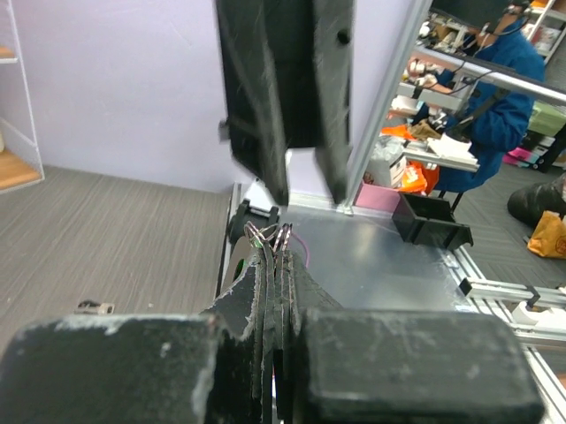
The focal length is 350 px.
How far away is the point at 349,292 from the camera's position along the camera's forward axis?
65.4cm

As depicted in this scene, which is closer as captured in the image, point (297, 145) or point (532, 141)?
point (297, 145)

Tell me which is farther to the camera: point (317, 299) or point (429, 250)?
point (429, 250)

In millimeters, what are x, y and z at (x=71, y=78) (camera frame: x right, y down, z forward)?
(-429, -274, 693)

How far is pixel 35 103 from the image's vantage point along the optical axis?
720 millimetres

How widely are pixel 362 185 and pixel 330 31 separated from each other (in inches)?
29.30

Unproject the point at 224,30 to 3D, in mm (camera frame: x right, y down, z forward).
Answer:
(-28, -86, 162)

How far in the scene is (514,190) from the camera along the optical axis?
11.670 feet

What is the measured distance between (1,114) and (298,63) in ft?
2.70

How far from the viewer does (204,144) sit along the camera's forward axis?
793mm

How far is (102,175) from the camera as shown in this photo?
0.79 m

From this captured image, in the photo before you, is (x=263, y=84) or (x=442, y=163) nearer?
(x=263, y=84)

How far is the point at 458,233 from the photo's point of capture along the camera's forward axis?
0.81 metres

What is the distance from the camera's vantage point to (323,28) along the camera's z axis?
163 millimetres

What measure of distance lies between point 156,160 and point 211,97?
20.2cm

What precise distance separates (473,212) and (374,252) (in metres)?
2.56

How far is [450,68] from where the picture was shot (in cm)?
79.0

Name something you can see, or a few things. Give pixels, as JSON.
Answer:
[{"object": "keyring", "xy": [263, 233]}]
